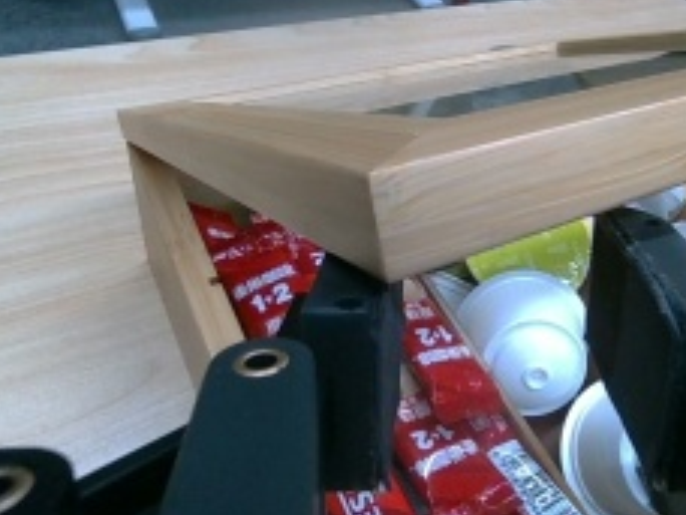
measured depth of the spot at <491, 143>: 3.0 inches
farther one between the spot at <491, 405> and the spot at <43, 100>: The spot at <43, 100>
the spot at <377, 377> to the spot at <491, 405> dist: 5.3 inches
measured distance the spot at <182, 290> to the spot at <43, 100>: 8.3 inches
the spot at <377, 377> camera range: 3.0 inches
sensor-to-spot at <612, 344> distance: 3.5 inches
